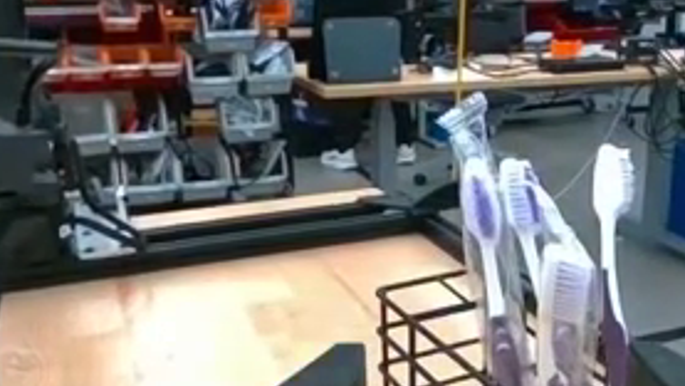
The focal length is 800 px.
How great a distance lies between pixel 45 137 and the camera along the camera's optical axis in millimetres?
429

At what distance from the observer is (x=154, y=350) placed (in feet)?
1.940

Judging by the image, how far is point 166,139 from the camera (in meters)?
2.316

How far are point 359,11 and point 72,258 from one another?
178.0 centimetres

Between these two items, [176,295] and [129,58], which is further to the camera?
[129,58]

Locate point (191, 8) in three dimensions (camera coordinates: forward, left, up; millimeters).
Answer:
(2320, 416, 513)

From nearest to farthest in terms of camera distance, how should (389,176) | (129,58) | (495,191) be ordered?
(495,191)
(129,58)
(389,176)

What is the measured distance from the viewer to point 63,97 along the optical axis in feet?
7.352

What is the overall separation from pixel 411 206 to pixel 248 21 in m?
1.599

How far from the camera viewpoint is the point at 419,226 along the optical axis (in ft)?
2.657

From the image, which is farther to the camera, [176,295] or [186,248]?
[186,248]

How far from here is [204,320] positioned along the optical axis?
635 mm

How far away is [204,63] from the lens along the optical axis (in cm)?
232.1

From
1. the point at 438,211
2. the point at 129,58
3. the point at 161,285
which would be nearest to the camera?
the point at 161,285

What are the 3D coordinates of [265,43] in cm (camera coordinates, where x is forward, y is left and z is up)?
(233.5, 21.2, 42.3)

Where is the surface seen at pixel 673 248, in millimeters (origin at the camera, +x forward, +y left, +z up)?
(2946, -1270, -213)

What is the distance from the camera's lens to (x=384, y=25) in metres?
2.360

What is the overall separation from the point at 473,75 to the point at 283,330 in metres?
1.951

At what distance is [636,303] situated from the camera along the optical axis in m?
2.515

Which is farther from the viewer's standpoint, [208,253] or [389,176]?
[389,176]

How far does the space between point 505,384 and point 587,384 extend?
3.2 centimetres

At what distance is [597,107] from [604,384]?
15.180 feet

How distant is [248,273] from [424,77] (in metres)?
1.751
